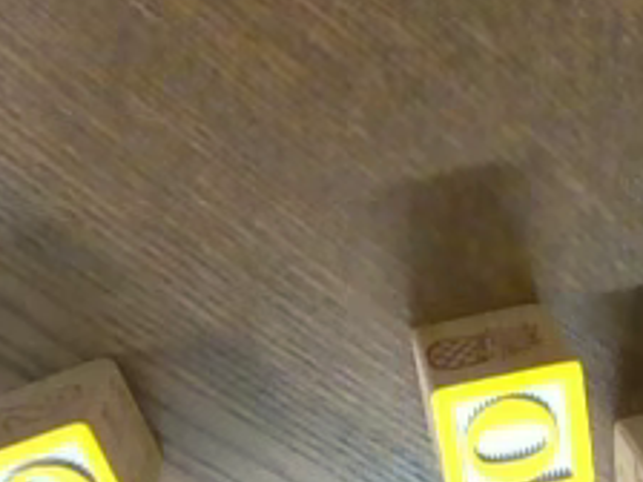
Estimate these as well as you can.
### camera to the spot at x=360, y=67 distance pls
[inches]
Looks like 7.7 in.

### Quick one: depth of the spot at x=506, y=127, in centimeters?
I'd estimate 20.0 cm.

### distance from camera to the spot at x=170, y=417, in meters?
About 0.217 m from the camera.

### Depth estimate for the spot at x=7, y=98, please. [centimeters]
I'd say 19.3 cm.

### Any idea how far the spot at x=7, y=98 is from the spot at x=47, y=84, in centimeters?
Around 0.9 cm, point to point.

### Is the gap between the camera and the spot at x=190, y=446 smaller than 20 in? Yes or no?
Yes.

